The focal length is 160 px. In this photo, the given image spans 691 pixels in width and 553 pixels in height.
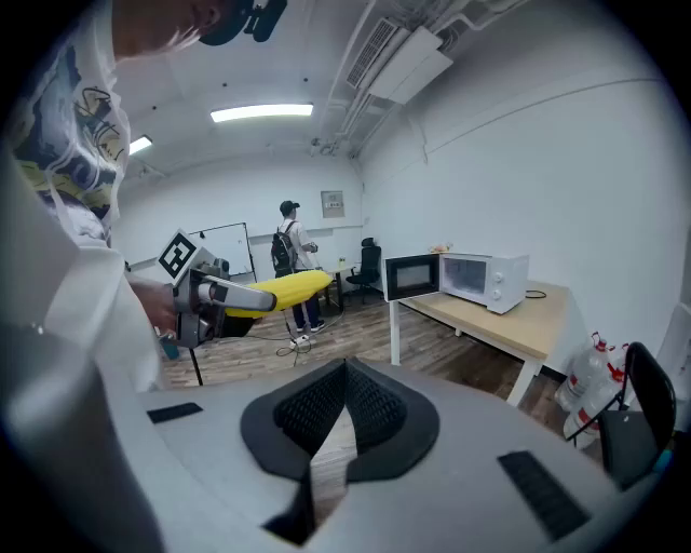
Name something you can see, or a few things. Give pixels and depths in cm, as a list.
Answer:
- corn [284, 288]: 20.8 cm
- microwave [475, 278]: 71.5 cm

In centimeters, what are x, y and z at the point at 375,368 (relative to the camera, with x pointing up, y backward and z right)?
(-5.5, -9.1, 1.7)

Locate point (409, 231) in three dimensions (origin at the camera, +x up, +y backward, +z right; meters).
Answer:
(0.668, -2.215, 0.912)

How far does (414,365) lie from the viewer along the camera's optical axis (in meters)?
1.286

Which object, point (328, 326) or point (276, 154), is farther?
point (276, 154)

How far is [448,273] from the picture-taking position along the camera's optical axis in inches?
34.56

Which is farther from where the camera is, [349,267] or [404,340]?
[349,267]

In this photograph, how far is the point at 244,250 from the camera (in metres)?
2.566

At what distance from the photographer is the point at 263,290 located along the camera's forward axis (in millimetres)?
200

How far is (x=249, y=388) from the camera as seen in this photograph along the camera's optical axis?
63 mm

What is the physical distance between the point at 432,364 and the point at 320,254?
8.704 ft

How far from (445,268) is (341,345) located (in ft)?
4.411

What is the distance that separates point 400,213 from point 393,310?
1744mm

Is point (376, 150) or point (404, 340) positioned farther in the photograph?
point (376, 150)

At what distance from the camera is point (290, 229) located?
1.780 m

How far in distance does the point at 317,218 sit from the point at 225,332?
3.142 metres

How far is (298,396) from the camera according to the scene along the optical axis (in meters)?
0.066

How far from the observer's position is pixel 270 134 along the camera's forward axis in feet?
6.720
